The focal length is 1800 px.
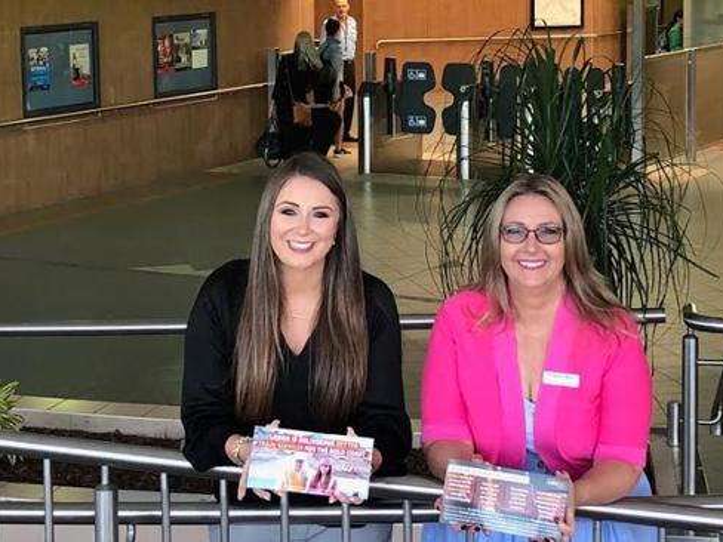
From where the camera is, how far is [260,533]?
4113 mm

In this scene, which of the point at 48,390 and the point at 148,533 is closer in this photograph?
the point at 148,533

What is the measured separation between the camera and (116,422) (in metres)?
7.71

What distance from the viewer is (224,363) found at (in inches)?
162

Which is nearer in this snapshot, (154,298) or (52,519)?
(52,519)

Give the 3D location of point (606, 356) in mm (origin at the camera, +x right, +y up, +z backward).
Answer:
(554, -192, -4075)

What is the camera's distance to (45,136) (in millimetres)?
15584

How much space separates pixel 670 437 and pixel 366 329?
295 cm

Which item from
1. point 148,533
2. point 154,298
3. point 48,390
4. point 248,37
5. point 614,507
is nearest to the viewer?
point 614,507

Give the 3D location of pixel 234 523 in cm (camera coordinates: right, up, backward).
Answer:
(-29, -58, -411)

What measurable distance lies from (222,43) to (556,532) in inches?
576

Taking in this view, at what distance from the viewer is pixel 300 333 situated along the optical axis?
4.13m

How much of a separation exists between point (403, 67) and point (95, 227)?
11.7ft

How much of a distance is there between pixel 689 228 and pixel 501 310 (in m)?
10.4

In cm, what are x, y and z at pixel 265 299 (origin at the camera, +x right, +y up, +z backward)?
(-22, -7, -407)

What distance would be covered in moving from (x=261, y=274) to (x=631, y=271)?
2935 millimetres

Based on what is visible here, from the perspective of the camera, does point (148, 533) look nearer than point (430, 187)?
Yes

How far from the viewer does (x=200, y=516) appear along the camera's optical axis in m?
4.10

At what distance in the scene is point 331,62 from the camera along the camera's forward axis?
17953mm

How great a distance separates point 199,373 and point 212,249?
9.71 meters

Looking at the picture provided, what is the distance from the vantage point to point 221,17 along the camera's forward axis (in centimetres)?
1784

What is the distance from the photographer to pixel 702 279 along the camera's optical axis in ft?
40.9

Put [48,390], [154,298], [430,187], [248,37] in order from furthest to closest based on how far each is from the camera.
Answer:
1. [248,37]
2. [430,187]
3. [154,298]
4. [48,390]
